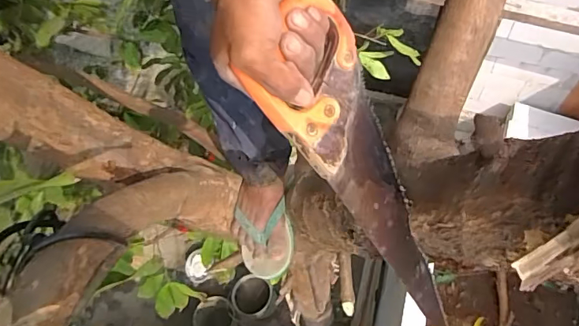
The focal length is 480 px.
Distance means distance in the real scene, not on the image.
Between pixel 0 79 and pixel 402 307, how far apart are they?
182.3 centimetres

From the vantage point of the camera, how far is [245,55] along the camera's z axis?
1.197 ft

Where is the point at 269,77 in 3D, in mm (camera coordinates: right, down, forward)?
(-15, -67, 376)

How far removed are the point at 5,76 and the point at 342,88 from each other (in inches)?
19.31

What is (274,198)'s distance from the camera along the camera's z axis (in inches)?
36.04

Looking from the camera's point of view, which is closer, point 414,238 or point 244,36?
point 244,36

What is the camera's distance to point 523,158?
14.99 inches

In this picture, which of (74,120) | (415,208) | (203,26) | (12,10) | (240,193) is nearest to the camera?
(415,208)

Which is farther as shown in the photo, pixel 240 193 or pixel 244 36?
pixel 240 193

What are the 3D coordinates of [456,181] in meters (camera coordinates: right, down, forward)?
(0.159, 0.018, 0.440)

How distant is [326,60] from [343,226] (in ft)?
0.961

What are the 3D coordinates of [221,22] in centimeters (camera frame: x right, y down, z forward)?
(-5.3, -11.1, 38.0)

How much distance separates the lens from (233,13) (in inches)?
14.40

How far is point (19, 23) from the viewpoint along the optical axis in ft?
7.585

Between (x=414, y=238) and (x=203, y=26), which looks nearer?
(x=414, y=238)

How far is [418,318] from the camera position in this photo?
2.050m

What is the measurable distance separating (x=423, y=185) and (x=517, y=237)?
0.151 metres

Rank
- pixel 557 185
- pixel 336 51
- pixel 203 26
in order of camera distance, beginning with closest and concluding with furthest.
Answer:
pixel 557 185 < pixel 336 51 < pixel 203 26

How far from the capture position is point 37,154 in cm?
75.6

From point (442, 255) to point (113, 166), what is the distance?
0.582m

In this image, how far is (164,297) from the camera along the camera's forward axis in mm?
2070

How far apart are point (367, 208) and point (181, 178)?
1.372 feet

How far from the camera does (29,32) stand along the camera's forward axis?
2332mm
